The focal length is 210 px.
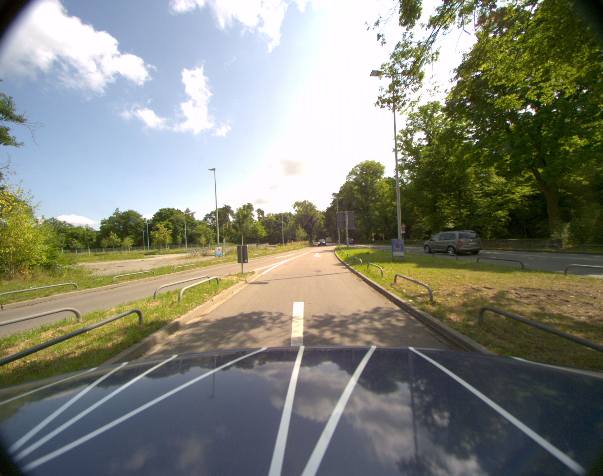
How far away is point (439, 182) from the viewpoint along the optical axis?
24.9m

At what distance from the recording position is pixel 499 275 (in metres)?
7.04

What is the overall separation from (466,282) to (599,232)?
17925 mm

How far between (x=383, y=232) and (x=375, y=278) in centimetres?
4796

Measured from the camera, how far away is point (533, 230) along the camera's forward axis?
3142 cm

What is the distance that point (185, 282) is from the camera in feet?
31.0

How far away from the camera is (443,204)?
26269 millimetres

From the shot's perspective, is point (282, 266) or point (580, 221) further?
point (580, 221)

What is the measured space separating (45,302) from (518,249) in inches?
1097

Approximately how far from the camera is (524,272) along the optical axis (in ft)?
24.8

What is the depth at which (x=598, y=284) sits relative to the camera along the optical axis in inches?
228

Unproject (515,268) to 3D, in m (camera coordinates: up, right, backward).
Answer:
(-1.24, 9.37, -9.31)

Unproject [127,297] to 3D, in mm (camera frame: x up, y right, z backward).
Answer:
(-1932, -5897, -7130)

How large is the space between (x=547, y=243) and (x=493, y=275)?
50.6 feet

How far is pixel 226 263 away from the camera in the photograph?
15770 mm

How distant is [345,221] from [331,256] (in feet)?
27.7

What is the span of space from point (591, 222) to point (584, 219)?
40 cm

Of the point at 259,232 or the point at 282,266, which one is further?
the point at 259,232

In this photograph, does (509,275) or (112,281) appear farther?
(112,281)

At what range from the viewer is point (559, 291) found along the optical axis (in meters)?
4.89

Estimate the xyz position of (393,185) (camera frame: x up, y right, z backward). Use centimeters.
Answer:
(828, 1367, -3176)

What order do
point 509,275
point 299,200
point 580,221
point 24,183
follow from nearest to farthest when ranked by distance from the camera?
1. point 509,275
2. point 24,183
3. point 580,221
4. point 299,200

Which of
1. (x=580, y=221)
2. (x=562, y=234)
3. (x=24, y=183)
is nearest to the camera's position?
(x=24, y=183)
